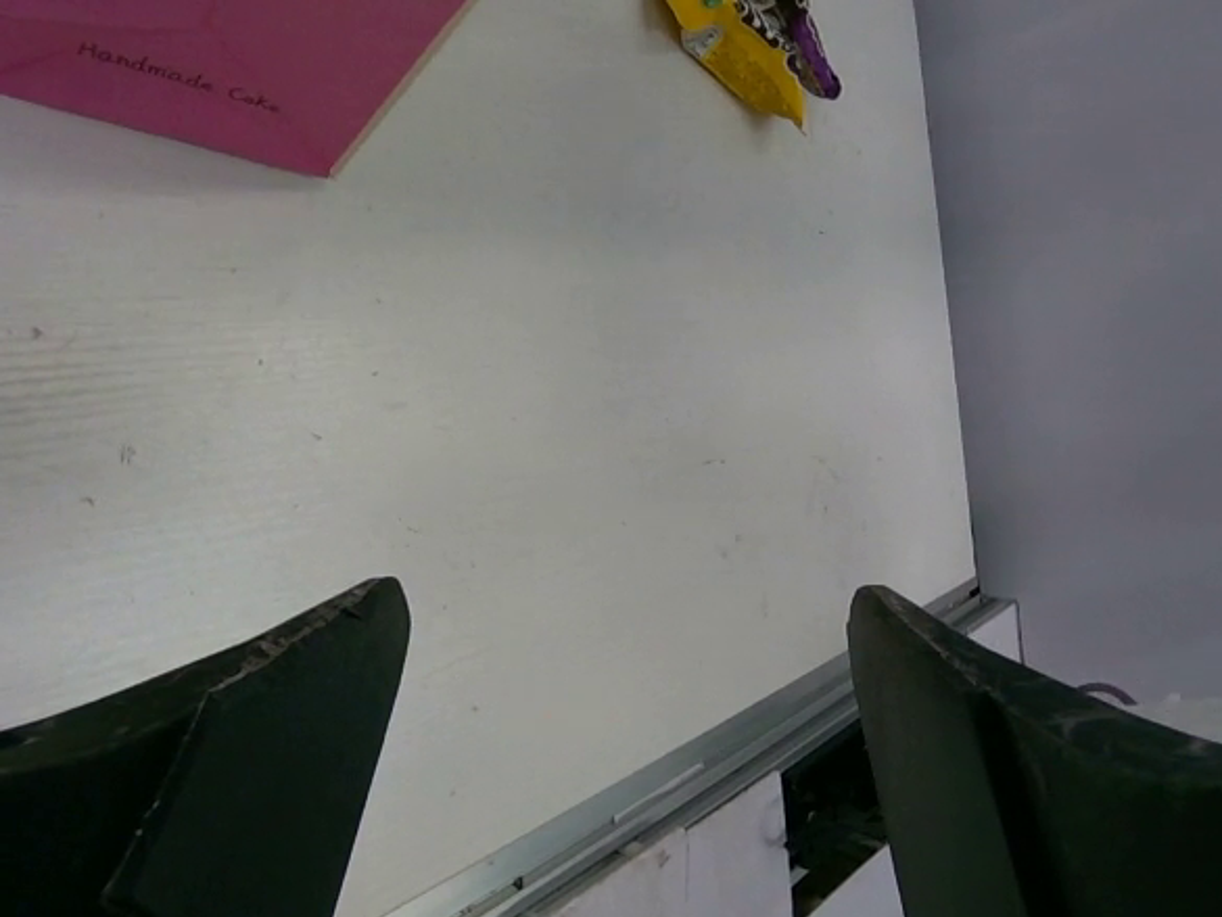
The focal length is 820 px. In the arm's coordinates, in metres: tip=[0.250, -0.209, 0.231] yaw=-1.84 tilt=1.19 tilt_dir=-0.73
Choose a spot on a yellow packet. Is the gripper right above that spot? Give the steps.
Yellow packet: pixel (748, 61)
Where the gripper would land: (207, 593)
Offset right in the picture ~ 0.267 m
Offset up in the picture ~ 0.313 m
Picture right, in the arm's axes = (cos(yaw), sin(yaw)) = (cos(-1.84), sin(-1.84)) = (-0.266, -0.964)
Picture up, in the arm's axes = (-sin(yaw), cos(yaw)) = (0.964, -0.266)
Move = offset right * picture right + offset up * picture up = 0.267 * (-0.266, -0.964) + 0.313 * (0.964, -0.266) = (0.231, -0.341) m
New position = tip + move = (0.250, -0.209) + (0.231, -0.341) = (0.481, -0.550) m
Distance to move = sqrt(0.231**2 + (-0.341)**2) = 0.412 m
Lined up (within 0.02 m)? 0.412 >= 0.02, so no
